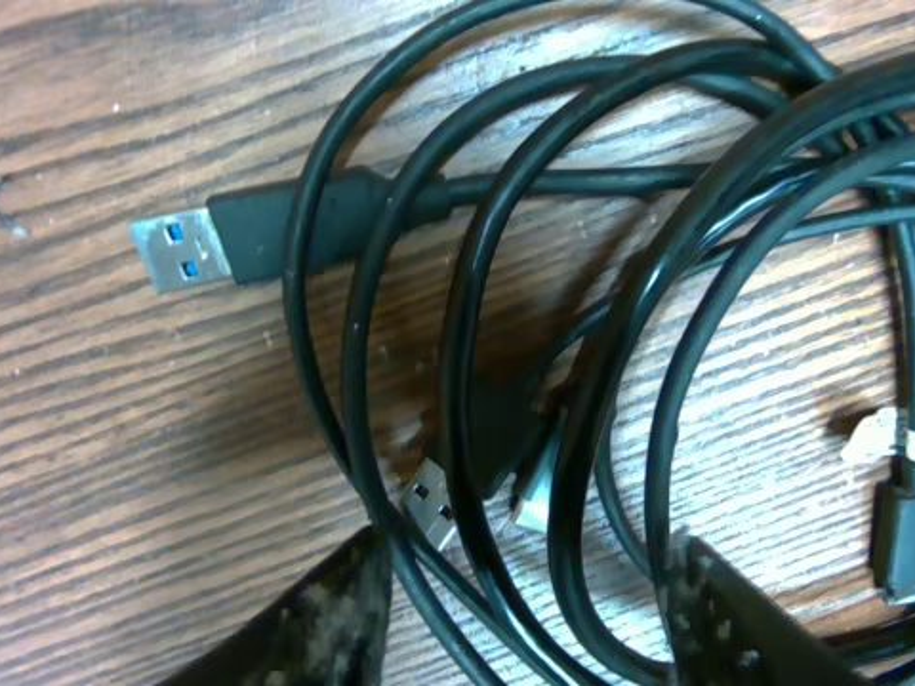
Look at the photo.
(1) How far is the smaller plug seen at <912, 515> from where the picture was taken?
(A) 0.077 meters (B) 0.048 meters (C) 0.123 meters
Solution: (C) 0.123 meters
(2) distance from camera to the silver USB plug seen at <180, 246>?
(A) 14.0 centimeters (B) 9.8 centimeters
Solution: (B) 9.8 centimeters
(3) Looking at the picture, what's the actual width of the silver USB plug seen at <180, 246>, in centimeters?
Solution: 1.3 centimeters.
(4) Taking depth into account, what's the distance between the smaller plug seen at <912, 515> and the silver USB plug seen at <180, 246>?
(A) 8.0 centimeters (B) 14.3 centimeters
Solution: (B) 14.3 centimeters
